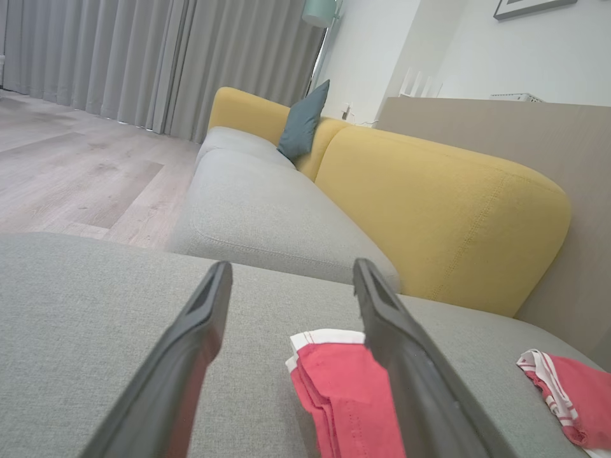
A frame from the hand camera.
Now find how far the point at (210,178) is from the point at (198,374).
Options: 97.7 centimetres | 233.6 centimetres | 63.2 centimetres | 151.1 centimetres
97.7 centimetres
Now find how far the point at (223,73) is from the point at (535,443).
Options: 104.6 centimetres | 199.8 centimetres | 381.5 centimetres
381.5 centimetres
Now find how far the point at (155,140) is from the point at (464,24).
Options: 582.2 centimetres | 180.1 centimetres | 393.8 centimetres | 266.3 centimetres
266.3 centimetres
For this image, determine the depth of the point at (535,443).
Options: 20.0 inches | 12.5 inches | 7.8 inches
12.5 inches
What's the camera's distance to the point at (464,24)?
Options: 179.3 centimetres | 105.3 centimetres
179.3 centimetres
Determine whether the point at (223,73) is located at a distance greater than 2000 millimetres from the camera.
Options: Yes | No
Yes
